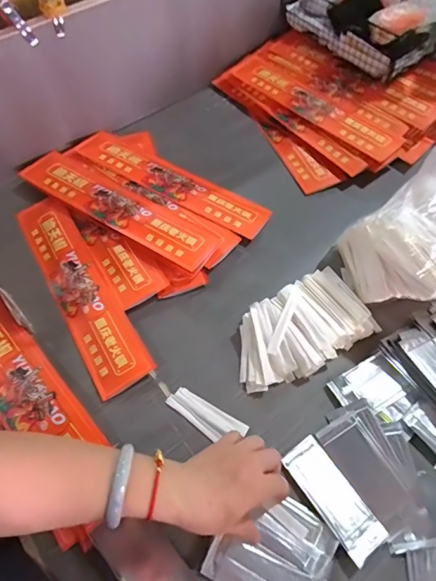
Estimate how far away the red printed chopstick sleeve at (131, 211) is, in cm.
60.6
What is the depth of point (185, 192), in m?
0.647
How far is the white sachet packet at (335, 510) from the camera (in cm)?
42.9
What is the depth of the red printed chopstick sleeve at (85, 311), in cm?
55.7
